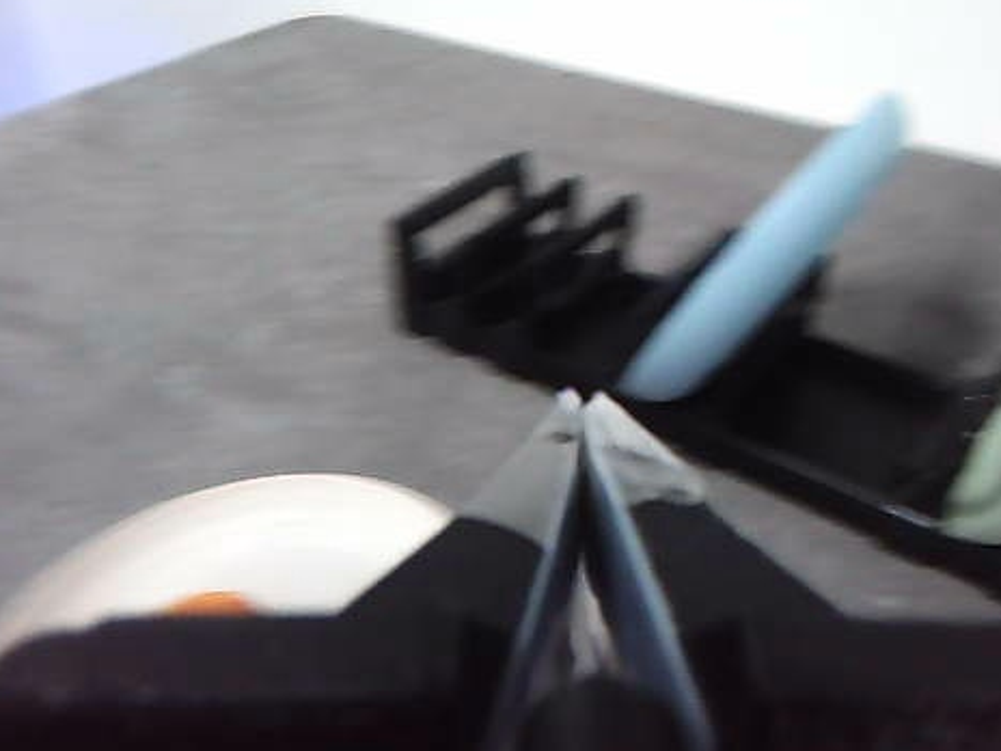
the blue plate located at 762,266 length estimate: 186 mm.
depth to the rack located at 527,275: 532 mm.
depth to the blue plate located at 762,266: 406 mm.
